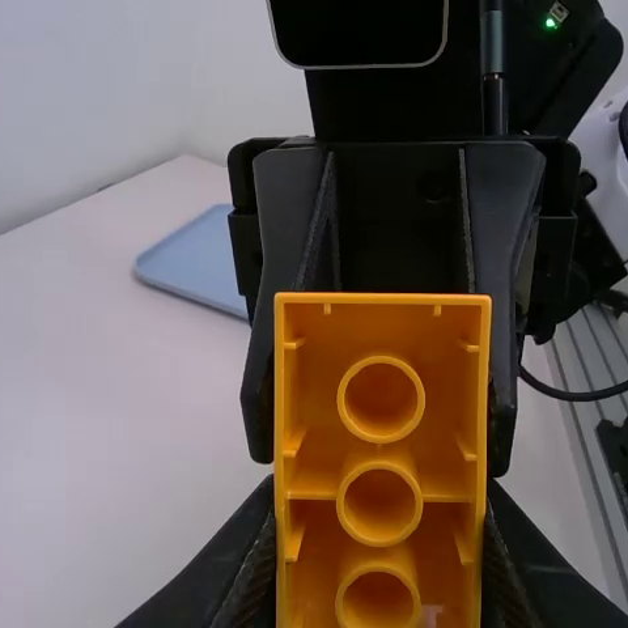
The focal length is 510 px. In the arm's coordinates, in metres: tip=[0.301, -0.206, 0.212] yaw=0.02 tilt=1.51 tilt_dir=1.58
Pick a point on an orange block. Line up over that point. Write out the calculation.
Orange block: pixel (382, 373)
Where the gripper would land: (372, 504)
Error right in the picture ~ -0.006 m
Error up in the picture ~ -0.002 m
Picture right, in the arm's axes = (cos(yaw), sin(yaw)) = (cos(0.02), sin(0.02)) = (1.000, 0.020)
Picture up, in the arm's axes = (-sin(yaw), cos(yaw)) = (-0.020, 1.000)
Move = error right * picture right + error up * picture up = -0.006 * (1.000, 0.020) + (-0.002) * (-0.020, 1.000) = (-0.006, -0.002) m
New position = tip + move = (0.301, -0.206) + (-0.006, -0.002) = (0.295, -0.208) m
Distance to move = sqrt((-0.006)**2 + (-0.002)**2) = 0.006 m
Lined up before moving (within 0.02 m)? 0.006 < 0.02, so yes
